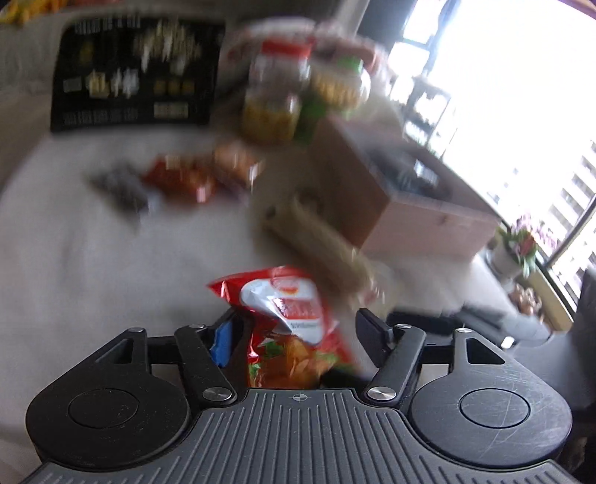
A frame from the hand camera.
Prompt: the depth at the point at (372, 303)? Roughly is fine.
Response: 22 centimetres

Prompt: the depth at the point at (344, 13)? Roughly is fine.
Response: 61 centimetres

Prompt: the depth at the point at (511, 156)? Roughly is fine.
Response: 177 centimetres

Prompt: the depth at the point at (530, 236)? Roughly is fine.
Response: 131 centimetres

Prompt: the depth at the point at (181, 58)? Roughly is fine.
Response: 29 centimetres

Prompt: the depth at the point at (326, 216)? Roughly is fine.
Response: 29 centimetres

